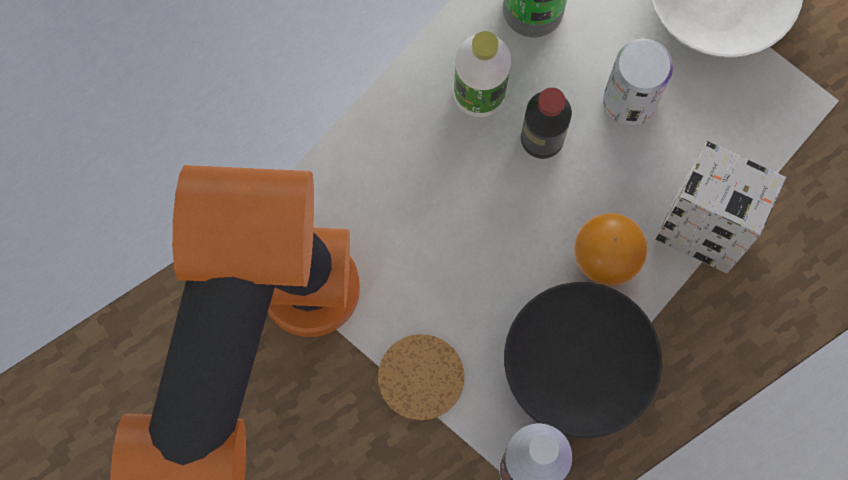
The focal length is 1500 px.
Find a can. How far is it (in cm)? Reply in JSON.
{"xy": [637, 81], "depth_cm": 170.1}
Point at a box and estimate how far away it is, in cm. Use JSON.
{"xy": [720, 207], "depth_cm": 160.6}
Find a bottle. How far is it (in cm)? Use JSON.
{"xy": [481, 74], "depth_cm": 170.2}
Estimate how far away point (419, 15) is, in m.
2.85
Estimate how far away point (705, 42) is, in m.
1.83
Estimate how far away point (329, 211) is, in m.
1.79
